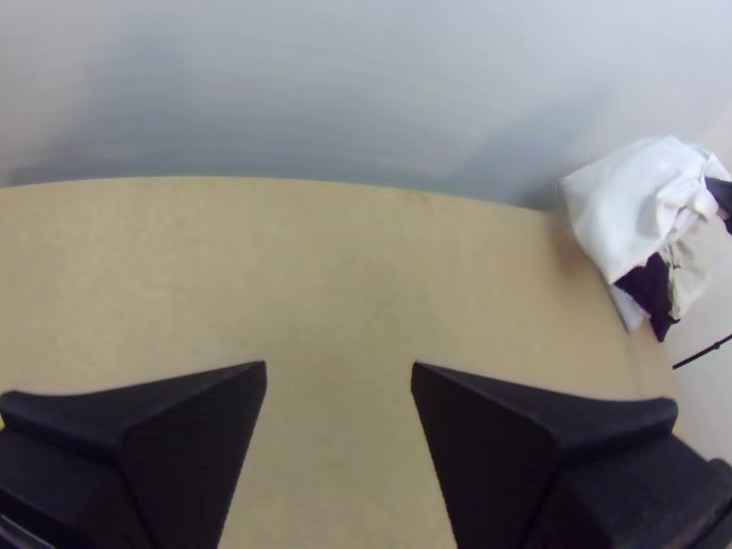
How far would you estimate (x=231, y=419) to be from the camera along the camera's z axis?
77 mm

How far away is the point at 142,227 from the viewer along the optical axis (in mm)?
299

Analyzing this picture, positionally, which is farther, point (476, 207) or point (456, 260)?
point (476, 207)

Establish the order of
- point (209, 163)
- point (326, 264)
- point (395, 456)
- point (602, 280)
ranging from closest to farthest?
point (395, 456) → point (326, 264) → point (209, 163) → point (602, 280)

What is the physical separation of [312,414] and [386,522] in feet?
0.389

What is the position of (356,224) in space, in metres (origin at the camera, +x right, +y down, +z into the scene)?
(-0.011, -0.057, 0.397)

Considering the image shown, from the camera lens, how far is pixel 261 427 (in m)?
0.255

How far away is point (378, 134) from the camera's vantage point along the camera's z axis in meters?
0.521

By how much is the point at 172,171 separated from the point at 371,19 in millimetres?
369

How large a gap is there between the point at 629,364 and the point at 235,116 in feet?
2.471

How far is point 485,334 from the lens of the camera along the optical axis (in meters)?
0.385

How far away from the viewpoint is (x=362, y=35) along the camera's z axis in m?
0.367

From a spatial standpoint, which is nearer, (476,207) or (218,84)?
(218,84)

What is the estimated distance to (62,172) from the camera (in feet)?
1.271

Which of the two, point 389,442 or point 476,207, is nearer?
point 389,442

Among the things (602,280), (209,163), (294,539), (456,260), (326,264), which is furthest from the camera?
(602,280)

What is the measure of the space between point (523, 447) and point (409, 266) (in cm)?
34.3

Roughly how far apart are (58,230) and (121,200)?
80 mm

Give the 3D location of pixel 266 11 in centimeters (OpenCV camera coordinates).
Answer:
(-10.7, -30.6, 31.0)

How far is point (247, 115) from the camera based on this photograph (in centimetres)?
43.3

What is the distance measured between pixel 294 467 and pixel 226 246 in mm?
214

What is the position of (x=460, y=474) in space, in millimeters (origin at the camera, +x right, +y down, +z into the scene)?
(24, 48, 73)

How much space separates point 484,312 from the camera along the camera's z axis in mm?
401
